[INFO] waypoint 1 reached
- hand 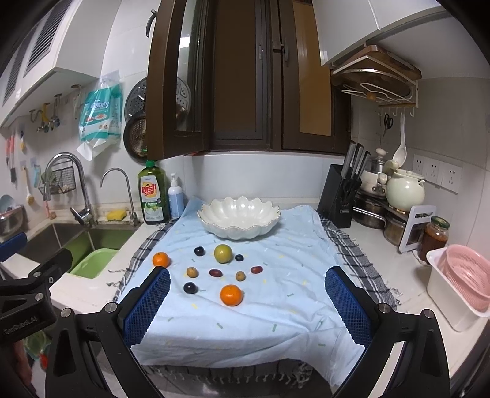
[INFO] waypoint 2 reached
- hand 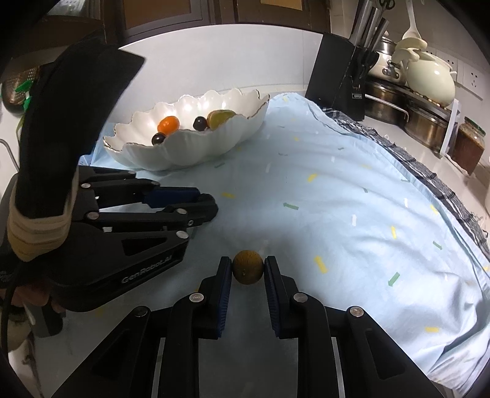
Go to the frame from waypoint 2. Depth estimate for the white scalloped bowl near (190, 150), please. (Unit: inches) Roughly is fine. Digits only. 8
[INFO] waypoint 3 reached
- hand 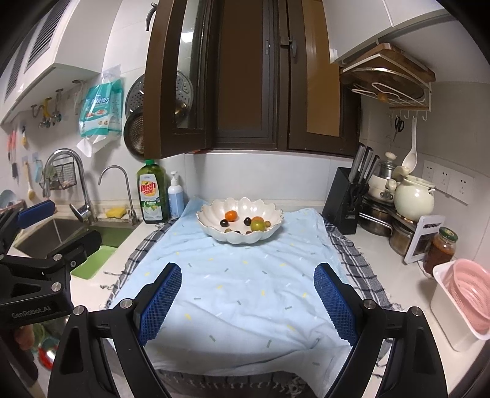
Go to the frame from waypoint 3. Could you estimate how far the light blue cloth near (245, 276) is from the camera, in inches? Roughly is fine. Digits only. 17
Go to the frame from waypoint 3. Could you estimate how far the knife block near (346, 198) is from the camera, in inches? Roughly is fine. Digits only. 23
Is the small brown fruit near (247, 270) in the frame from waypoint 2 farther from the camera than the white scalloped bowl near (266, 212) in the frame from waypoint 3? no
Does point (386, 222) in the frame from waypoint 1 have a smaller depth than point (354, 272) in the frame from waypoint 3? no
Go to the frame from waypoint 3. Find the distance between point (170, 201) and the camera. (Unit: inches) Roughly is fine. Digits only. 27
